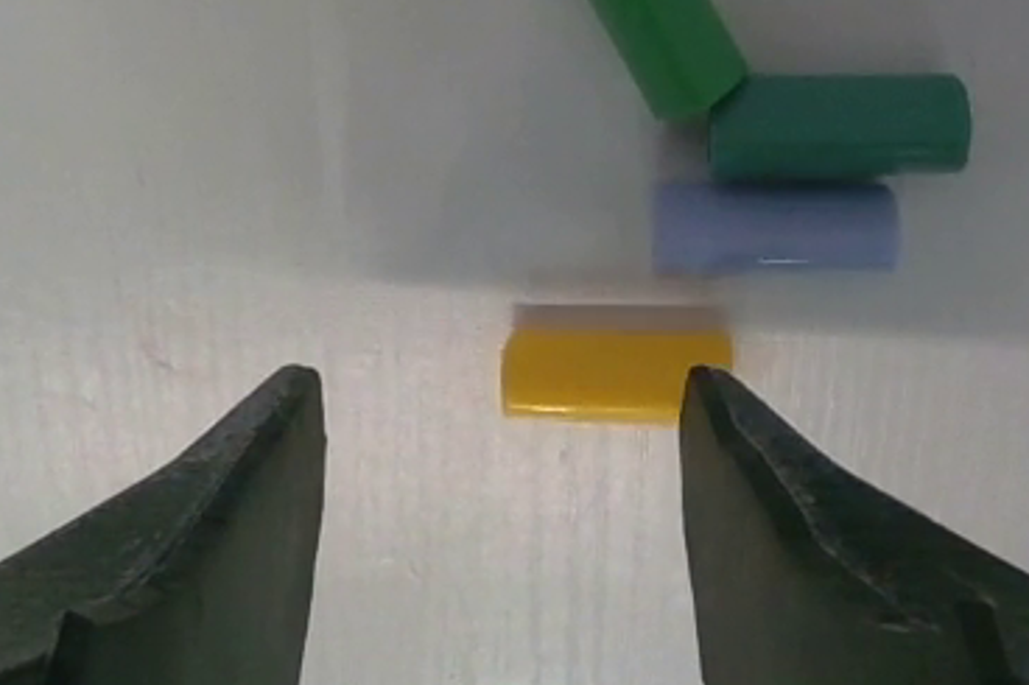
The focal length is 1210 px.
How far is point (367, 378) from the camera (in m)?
0.171
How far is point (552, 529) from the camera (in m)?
0.175
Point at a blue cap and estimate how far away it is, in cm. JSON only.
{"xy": [731, 230], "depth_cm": 14.7}
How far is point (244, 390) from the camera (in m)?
0.174
